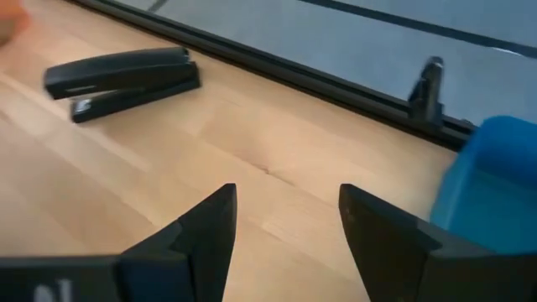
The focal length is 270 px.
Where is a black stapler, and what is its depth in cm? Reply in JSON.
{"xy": [138, 76], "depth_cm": 28.9}
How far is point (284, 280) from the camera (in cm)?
21.7
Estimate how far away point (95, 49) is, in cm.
37.1
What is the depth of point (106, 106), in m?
0.307
